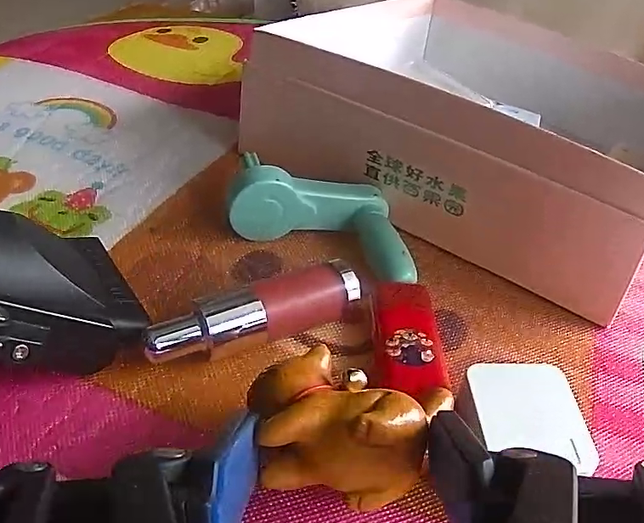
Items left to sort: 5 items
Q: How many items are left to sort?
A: 5 items
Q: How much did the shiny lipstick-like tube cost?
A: Can't tell from the photo.
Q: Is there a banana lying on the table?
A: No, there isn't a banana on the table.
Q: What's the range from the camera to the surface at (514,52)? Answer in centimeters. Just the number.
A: 39.1
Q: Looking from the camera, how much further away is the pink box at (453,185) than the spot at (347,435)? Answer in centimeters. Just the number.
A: 12.5
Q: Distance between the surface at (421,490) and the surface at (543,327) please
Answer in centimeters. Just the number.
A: 9.6
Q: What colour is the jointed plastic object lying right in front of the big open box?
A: It is teal green.
